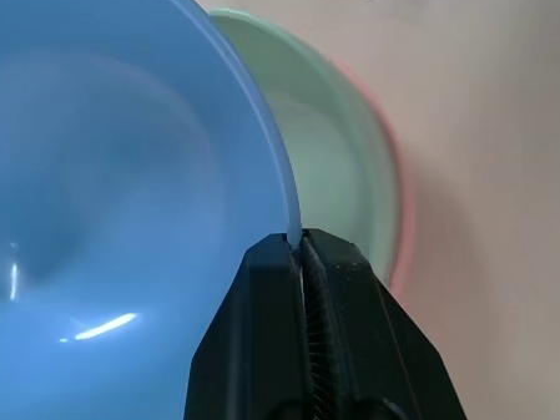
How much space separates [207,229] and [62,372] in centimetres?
5.9

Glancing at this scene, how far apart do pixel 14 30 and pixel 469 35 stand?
0.18m

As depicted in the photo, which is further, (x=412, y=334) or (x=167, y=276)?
(x=167, y=276)

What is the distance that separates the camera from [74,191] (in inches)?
5.51

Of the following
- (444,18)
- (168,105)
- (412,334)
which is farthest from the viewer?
(444,18)

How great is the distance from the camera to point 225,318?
0.227 ft

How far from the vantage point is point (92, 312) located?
145 millimetres

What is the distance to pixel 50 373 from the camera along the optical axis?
0.447 ft

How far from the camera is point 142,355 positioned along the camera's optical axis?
0.446 ft

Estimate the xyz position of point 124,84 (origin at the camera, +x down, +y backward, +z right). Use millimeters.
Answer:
(-33, -126, -41)

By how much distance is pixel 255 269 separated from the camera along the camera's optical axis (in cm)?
7.6

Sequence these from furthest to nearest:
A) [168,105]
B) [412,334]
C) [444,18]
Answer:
[444,18] → [168,105] → [412,334]

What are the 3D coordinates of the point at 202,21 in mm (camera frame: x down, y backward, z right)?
(-33, -84, -13)

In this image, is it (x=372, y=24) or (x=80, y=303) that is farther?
(x=372, y=24)

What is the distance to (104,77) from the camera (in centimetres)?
12.7

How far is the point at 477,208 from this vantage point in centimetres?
20.2

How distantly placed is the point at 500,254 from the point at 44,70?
0.17 meters

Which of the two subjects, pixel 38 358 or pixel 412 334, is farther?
pixel 38 358

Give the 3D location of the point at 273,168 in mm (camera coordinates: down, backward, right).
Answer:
(-8, -96, -1)

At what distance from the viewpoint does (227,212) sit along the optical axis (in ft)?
0.42

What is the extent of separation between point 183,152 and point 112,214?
1.20 inches
